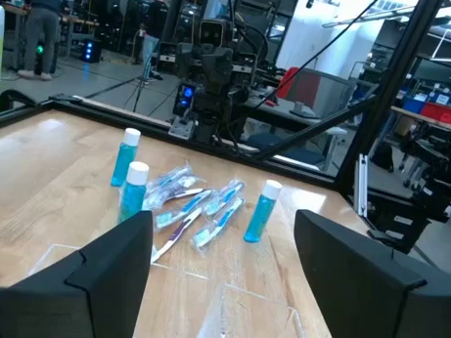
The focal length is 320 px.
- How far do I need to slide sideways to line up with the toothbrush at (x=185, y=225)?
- Just about 2.2 centimeters left.
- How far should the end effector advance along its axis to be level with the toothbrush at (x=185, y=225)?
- Close to 28.9 centimeters.
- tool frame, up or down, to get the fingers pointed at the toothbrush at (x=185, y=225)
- It's down.
